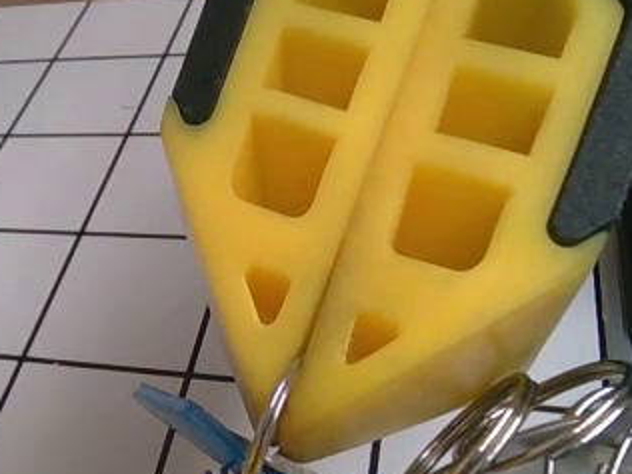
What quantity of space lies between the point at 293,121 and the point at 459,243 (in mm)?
24

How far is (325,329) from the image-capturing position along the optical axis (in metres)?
0.09

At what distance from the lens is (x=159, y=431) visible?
0.39 m

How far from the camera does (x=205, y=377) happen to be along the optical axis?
16.02 inches

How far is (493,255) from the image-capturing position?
0.09 m

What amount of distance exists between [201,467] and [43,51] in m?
0.43

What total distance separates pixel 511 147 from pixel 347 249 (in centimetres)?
2.3

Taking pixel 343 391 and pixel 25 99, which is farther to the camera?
pixel 25 99

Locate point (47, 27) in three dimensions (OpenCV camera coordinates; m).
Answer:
(-0.239, -0.188, 0.688)

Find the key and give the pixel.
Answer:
[205,423]

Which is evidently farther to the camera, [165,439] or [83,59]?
[83,59]

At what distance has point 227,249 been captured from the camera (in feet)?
0.29

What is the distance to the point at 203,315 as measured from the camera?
0.44 metres

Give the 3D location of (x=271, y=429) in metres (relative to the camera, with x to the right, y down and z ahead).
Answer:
(-0.005, 0.021, 0.087)

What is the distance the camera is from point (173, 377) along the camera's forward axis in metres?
0.41

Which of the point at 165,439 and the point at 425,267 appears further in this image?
the point at 165,439

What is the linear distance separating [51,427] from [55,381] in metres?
0.03

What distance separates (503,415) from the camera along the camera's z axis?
0.10 metres
